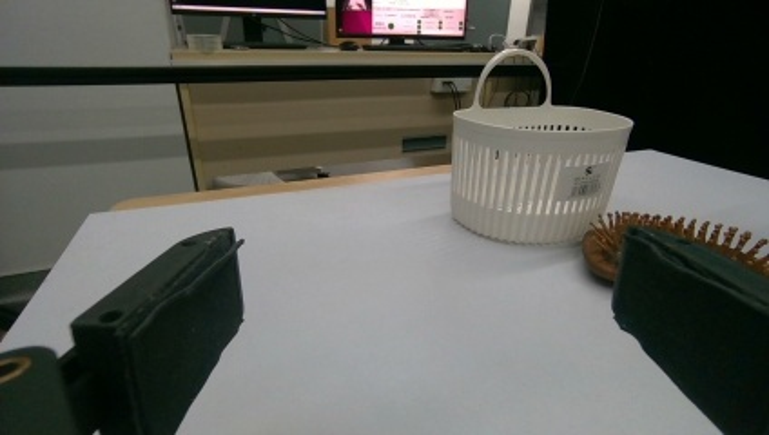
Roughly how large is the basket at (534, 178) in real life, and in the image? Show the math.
Real span ~ 16.1 cm
Edges: (455, 111), (605, 209)
Span in the image = sqrt((605 - 455)**2 + (209 - 111)**2) = 179 px
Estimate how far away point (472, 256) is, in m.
0.325
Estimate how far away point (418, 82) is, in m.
1.543
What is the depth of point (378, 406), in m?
0.189
